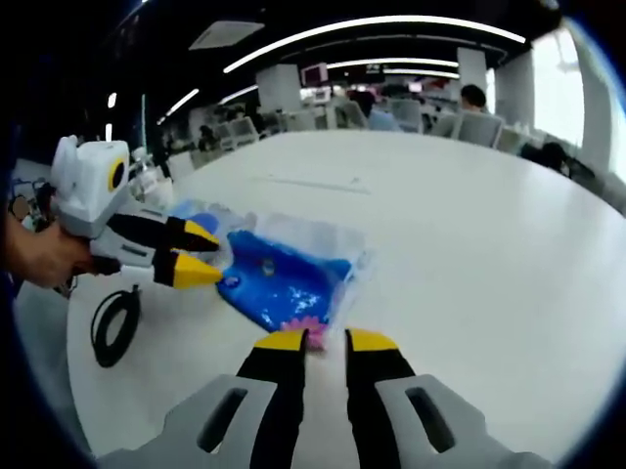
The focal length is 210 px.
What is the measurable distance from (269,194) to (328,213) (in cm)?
13.7

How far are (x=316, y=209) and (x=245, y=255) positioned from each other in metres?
0.134

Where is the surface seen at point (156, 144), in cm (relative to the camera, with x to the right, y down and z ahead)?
(-67.3, -38.1, 57.3)

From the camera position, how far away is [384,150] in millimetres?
503

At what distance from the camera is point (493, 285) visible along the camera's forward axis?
0.144 m

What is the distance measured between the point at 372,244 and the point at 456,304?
10.8 centimetres

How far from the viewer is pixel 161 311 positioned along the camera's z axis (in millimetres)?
171

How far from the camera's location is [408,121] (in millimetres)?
2354

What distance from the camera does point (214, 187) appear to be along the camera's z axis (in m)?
0.465

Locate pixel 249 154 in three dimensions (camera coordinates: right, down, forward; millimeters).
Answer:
(-271, -312, 701)

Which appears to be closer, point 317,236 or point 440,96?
point 317,236

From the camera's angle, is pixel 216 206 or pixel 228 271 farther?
pixel 216 206

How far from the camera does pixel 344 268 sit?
0.480 ft

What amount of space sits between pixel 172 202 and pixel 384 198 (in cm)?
40.6

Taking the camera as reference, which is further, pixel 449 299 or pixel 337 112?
pixel 337 112

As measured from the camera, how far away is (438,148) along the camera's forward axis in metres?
0.517

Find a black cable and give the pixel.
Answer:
[115,322]

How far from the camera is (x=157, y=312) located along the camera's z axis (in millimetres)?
169
